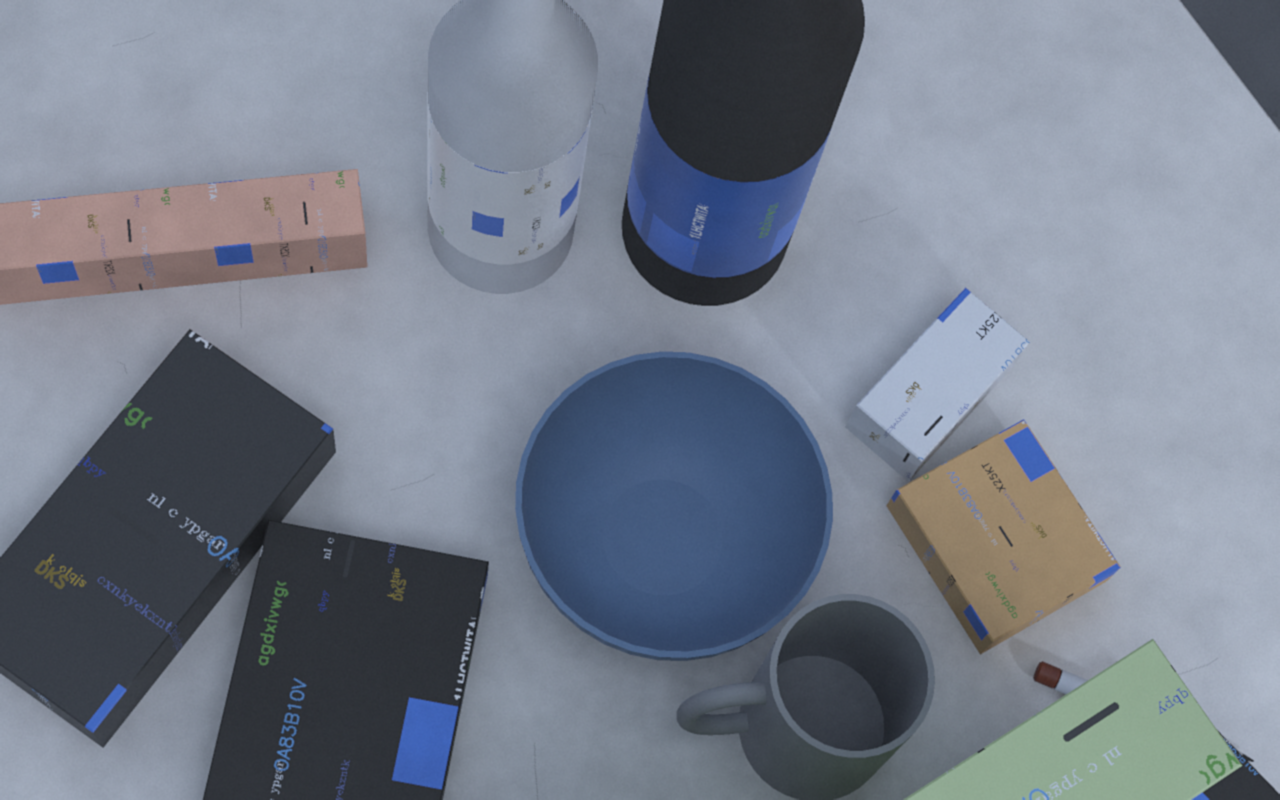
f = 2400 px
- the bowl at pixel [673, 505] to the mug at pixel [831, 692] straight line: 5 in.
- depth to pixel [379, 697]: 44 in.
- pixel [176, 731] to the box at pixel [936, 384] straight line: 16 in.
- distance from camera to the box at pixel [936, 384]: 47 in.
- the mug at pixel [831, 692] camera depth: 46 in.
